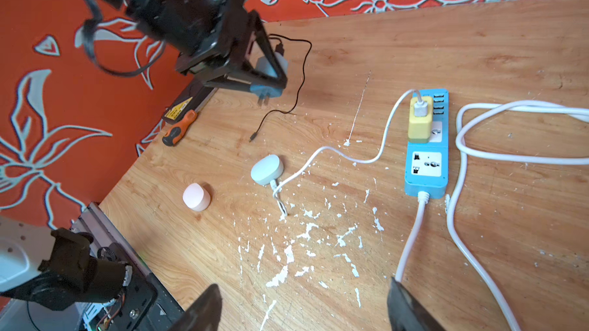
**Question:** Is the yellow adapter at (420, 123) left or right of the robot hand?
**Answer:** Right

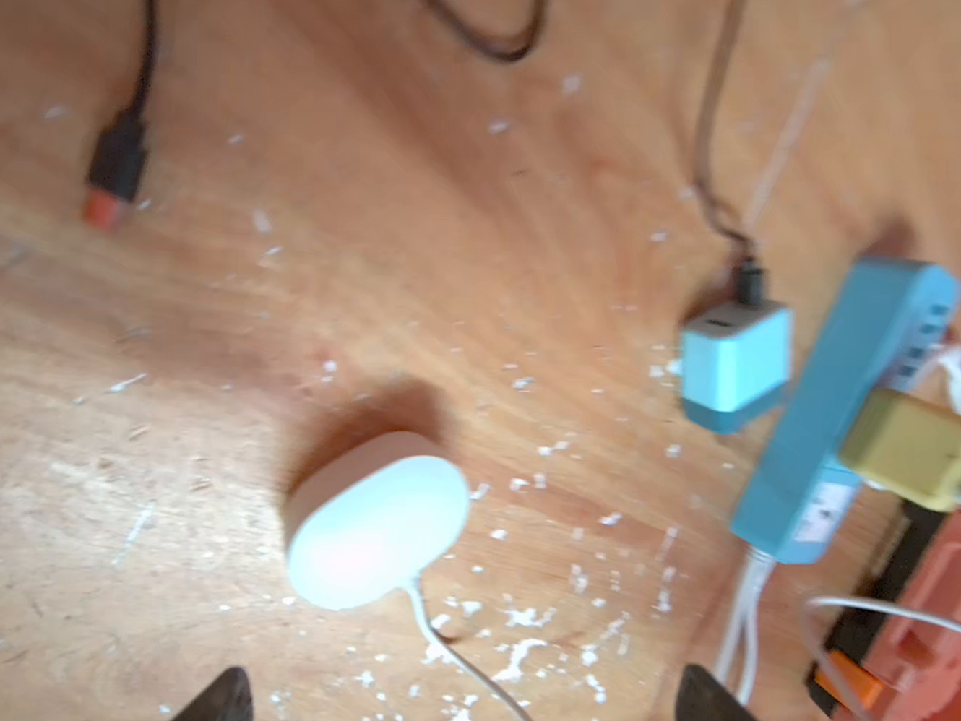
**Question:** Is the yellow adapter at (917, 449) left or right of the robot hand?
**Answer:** Right

